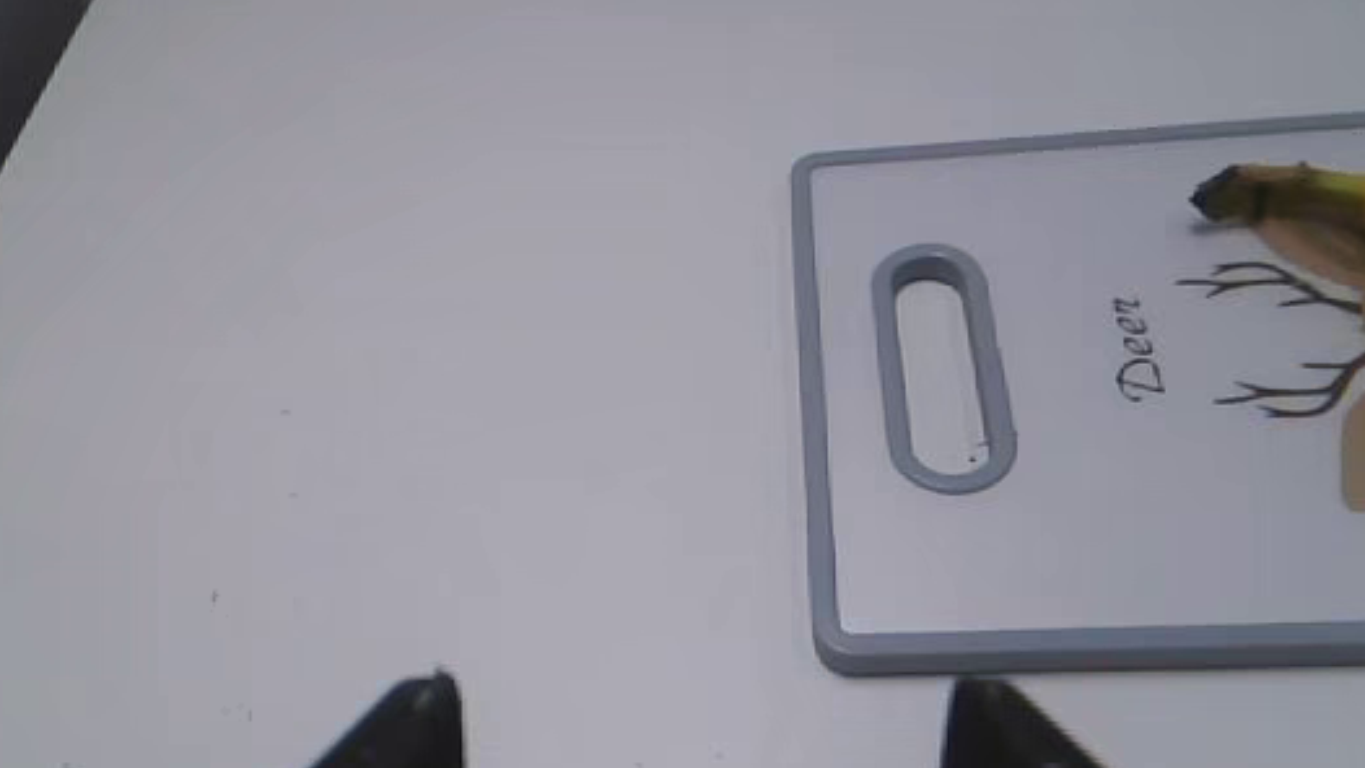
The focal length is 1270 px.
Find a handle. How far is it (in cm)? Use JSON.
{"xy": [930, 263], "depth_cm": 46.3}
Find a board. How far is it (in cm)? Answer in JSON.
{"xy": [1205, 473], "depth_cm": 39.1}
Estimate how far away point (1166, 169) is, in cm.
47.9
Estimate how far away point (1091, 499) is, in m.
0.389
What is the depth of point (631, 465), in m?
0.424
